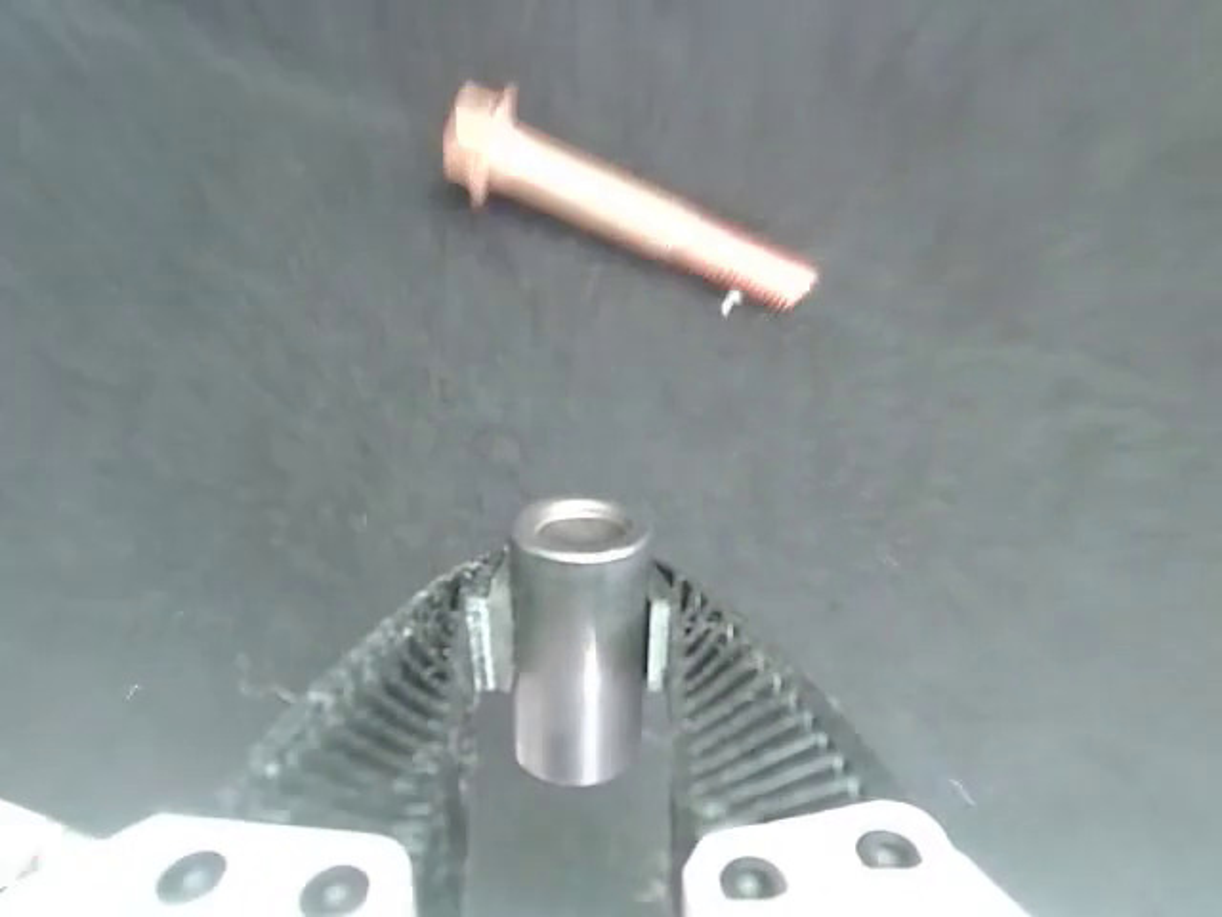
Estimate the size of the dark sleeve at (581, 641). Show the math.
Real span ≈ 4.3 cm
Endpoints: (581, 499), (581, 786)
Span in the image = 786 − 499 = 287 px
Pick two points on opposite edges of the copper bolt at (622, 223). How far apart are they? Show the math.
Real span ≈ 7.6 cm
Endpoints: (446, 119), (758, 303)
Span in the image = √((758 − 446)² + (303 − 119)²) = 362 px
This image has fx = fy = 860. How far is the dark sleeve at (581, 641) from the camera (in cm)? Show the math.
Distance = focal length × real span ÷ span in the image = 860 × 4.3 ÷ 287 = 12.9 cm
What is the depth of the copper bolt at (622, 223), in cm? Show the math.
Distance = focal length × real span ÷ span in the image = 860 × 7.6 ÷ 362 = 18.1 cm
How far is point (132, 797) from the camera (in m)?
0.243
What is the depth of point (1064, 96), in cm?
17.6
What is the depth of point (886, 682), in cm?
22.2
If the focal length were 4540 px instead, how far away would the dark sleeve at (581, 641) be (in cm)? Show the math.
Distance = focal length × real span ÷ span in the image = 4540 × 4.3 ÷ 287 = 68.0 cm
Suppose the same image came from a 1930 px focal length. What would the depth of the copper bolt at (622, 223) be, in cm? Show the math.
Distance = focal length × real span ÷ span in the image = 1930 × 7.6 ÷ 362 = 40.5 cm
